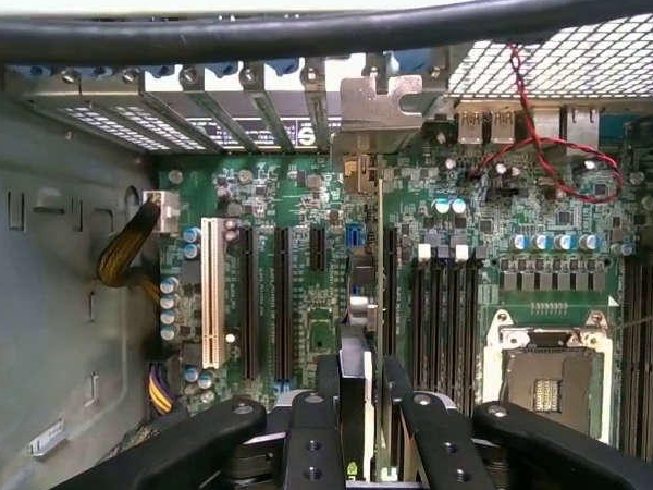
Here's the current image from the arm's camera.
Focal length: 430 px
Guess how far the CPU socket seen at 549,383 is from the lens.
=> 25.1 centimeters
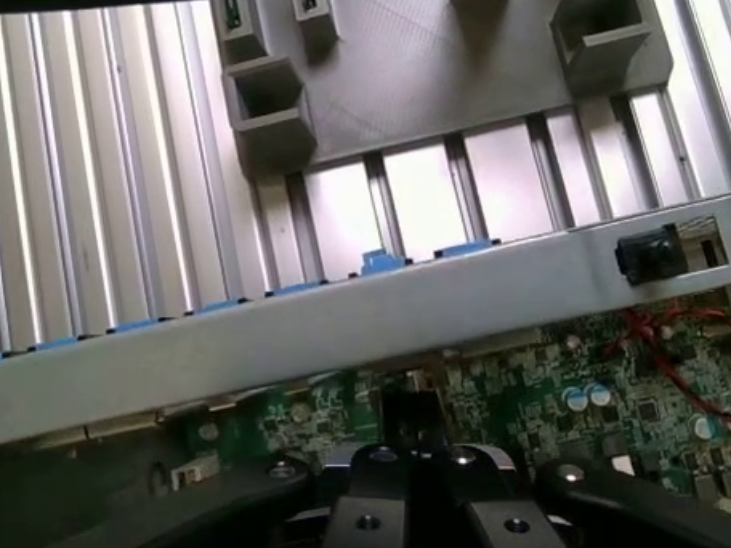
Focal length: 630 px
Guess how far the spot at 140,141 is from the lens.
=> 31.4 centimeters
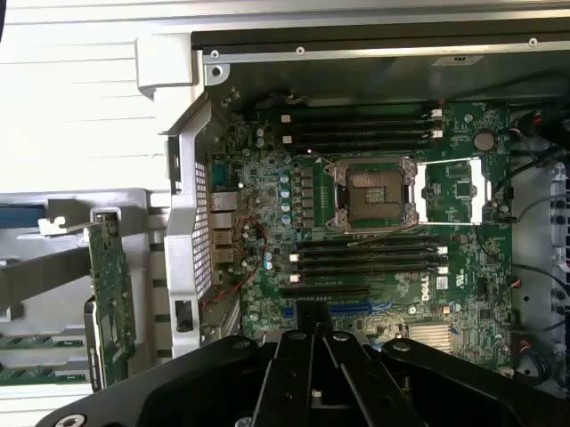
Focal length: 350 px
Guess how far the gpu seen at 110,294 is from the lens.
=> 31.9 centimeters
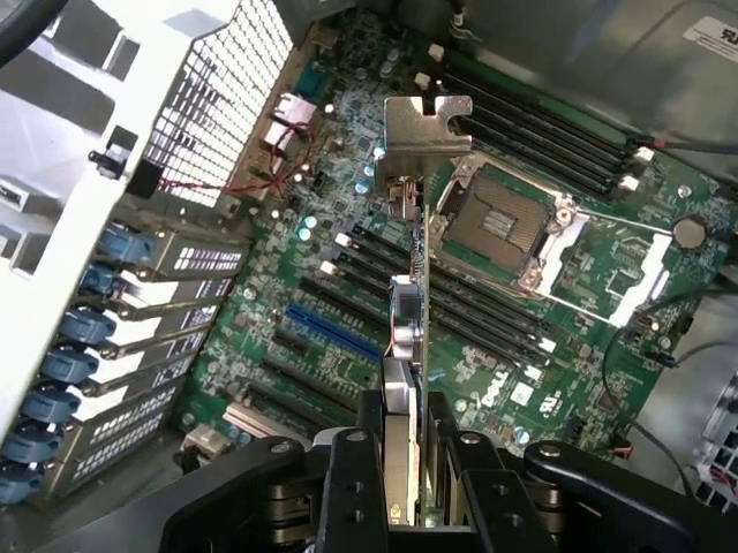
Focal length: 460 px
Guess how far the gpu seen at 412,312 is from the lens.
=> 15.2 centimeters
